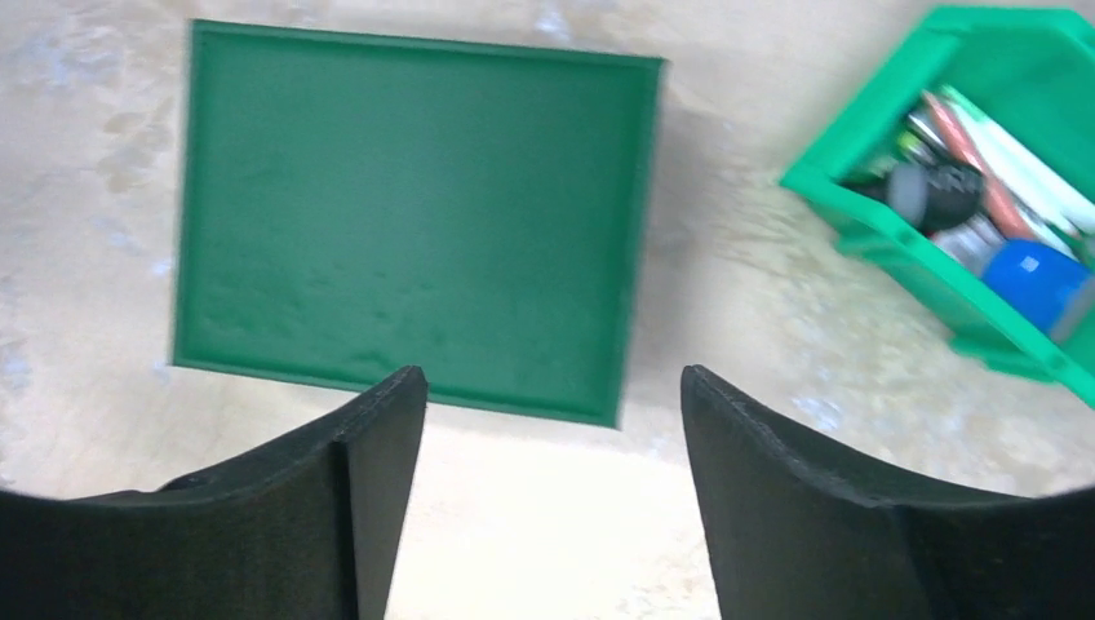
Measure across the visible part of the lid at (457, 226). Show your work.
Real span ≈ 22.3 cm
Endpoints: (182, 201), (641, 243)
Span in pixels = √((641 - 182)² + (243 - 201)²) = 461 px
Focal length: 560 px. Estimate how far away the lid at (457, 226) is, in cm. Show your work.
Distance from the camera = focal length · real span / span in pixels = 560 · 22.3 / 461 = 27.1 cm
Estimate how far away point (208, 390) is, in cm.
37.3
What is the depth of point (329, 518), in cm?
8.8
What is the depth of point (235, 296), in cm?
27.2
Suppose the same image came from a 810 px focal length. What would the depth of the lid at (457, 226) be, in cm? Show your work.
Distance from the camera = focal length · real span / span in pixels = 810 · 22.3 / 461 = 39.2 cm
